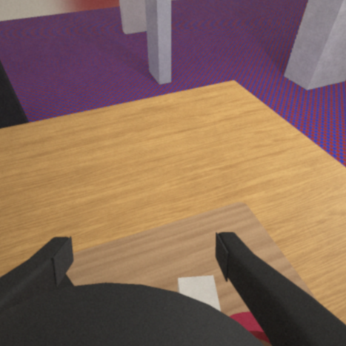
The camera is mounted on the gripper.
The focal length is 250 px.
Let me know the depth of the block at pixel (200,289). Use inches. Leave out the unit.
10.0
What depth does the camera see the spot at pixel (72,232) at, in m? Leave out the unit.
0.338
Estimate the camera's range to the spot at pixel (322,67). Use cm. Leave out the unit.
189.3
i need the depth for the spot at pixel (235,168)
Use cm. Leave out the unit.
42.8
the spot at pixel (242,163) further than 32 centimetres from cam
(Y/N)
Y.
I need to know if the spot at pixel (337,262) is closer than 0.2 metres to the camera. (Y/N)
N.
